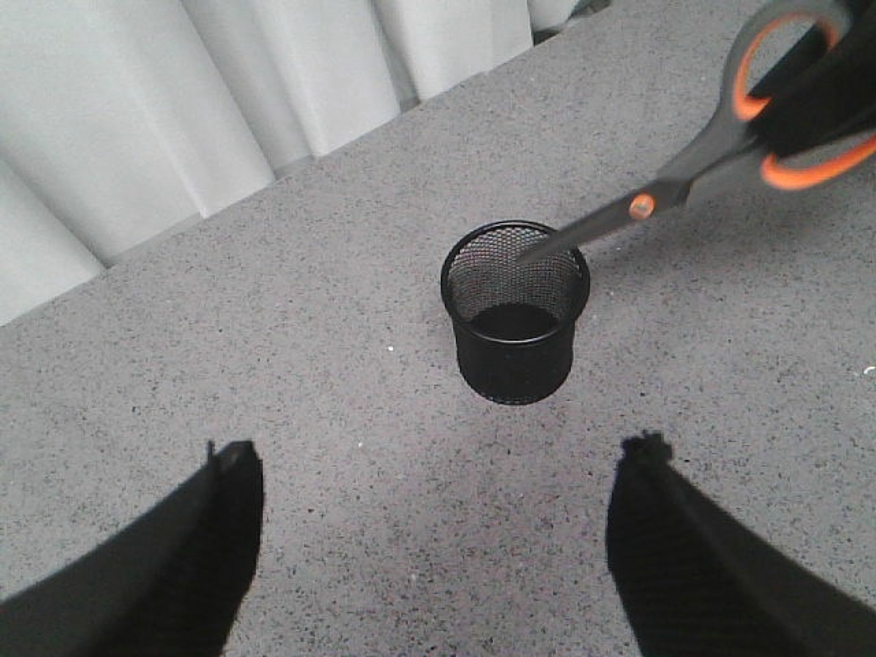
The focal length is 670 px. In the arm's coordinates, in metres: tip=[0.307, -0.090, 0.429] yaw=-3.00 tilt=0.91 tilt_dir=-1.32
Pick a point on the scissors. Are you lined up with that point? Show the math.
Scissors: at (712, 153)
Where the gripper would land if it went straight down: (494, 648)
Error right in the image: about 0.108 m
Error up in the image: about 0.182 m
Image right, in the arm's axes = (cos(yaw), sin(yaw)) = (cos(-3.00), sin(-3.00)) = (-0.990, -0.141)
Image up, in the arm's axes = (-sin(yaw), cos(yaw)) = (0.141, -0.990)
Move = error right * image right + error up * image up = 0.108 * (-0.990, -0.141) + 0.182 * (0.141, -0.990) = (-0.081, -0.195) m
New position = tip + move = (0.307, -0.090) + (-0.081, -0.195) = (0.226, -0.285) m
Length of the move = sqrt((-0.081)^2 + (-0.195)^2) = 0.211 m
Lined up (within 0.02 m)? 0.211 >= 0.02, so no
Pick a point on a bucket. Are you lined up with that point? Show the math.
Bucket: at (516, 312)
Where the gripper would land if it went straight down: (494, 648)
Error right in the image: about 0.023 m
Error up in the image: about 0.216 m
Image right, in the arm's axes = (cos(yaw), sin(yaw)) = (cos(-3.00), sin(-3.00)) = (-0.990, -0.141)
Image up, in the arm's axes = (-sin(yaw), cos(yaw)) = (0.141, -0.990)
Move = error right * image right + error up * image up = 0.023 * (-0.990, -0.141) + 0.216 * (0.141, -0.990) = (0.008, -0.217) m
New position = tip + move = (0.307, -0.090) + (0.008, -0.217) = (0.315, -0.307) m
Length of the move = sqrt(0.008^2 + (-0.217)^2) = 0.217 m
Lined up (within 0.02 m)? 0.217 >= 0.02, so no
